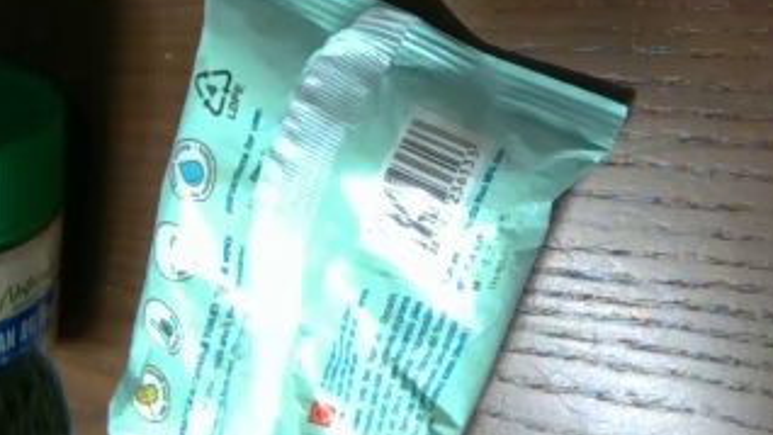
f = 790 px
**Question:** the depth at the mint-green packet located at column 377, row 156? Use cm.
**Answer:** Looks like 14.3 cm.

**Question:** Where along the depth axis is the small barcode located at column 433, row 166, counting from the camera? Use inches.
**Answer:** Estimated at 5.5 in.

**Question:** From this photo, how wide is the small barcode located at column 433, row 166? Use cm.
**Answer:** 1.4 cm wide.

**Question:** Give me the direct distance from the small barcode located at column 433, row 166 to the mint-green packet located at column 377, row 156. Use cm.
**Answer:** It comes to 1.1 cm.

